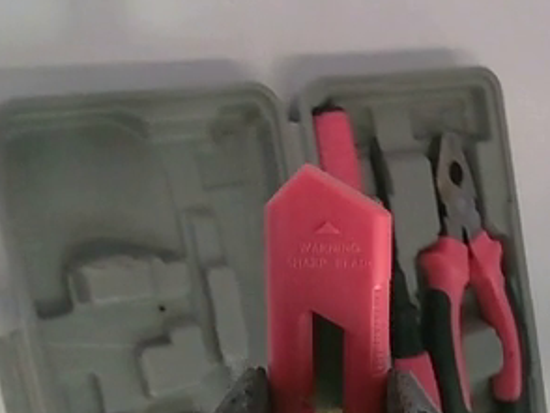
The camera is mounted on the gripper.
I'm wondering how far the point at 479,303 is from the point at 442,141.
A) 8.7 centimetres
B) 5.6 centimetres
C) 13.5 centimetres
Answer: A
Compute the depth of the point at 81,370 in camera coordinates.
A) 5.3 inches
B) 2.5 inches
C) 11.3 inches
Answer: C
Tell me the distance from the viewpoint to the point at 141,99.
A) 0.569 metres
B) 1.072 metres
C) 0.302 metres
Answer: C
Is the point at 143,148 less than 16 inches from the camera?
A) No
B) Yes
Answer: B
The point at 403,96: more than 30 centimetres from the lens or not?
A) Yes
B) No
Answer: A
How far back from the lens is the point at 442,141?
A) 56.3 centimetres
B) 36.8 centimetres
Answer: B
